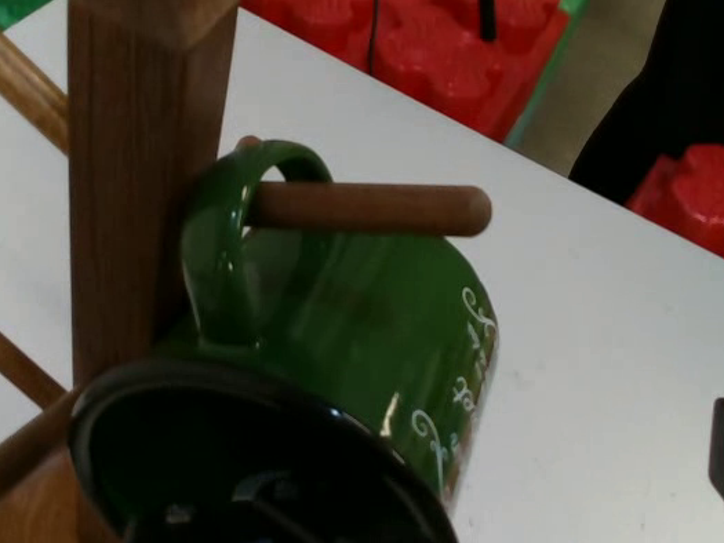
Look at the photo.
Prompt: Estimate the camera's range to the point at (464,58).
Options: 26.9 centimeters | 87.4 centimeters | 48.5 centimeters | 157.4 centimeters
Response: 87.4 centimeters

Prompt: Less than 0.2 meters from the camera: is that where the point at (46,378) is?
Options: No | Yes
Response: No

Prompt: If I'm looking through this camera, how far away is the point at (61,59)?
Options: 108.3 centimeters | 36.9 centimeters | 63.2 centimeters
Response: 63.2 centimeters

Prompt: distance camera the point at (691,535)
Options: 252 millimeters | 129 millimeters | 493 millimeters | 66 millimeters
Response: 493 millimeters

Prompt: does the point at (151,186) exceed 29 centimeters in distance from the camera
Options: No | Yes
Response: No

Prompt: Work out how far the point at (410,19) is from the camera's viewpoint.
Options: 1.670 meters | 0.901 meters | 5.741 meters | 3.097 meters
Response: 0.901 meters

